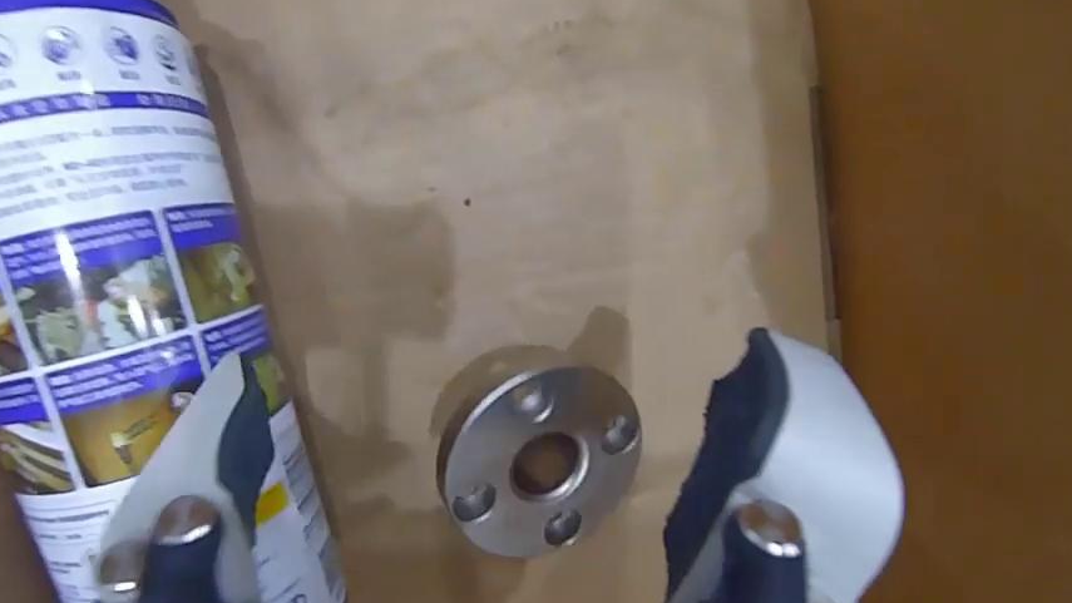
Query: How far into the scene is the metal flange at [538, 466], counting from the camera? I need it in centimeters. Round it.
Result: About 16 centimeters from the camera.
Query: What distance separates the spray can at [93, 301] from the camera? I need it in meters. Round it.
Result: Approximately 0.11 meters.
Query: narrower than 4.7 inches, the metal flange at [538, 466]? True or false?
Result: true
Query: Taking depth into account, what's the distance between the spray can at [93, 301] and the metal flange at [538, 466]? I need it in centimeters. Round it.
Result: Estimated: 11 centimeters.
